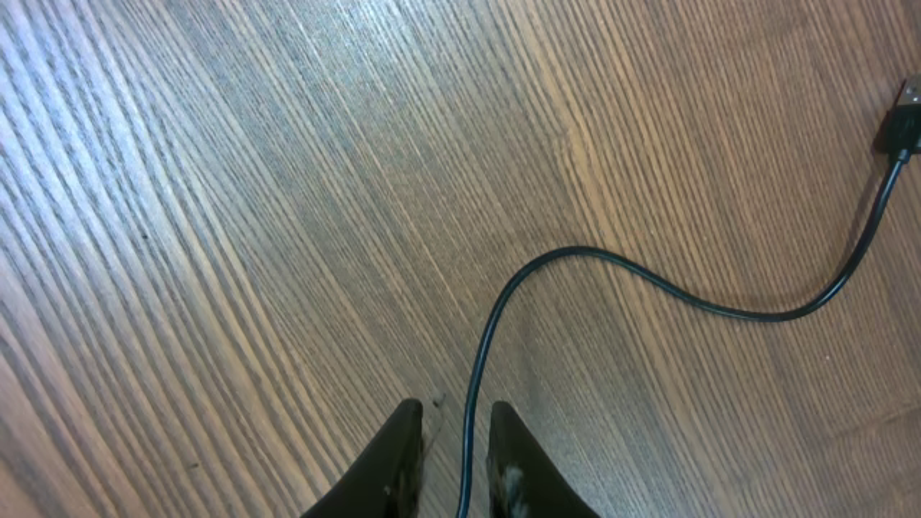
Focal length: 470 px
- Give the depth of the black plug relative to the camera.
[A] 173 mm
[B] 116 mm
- [A] 173 mm
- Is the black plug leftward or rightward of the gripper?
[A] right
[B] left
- [A] right
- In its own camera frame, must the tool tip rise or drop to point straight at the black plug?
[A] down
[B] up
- [B] up
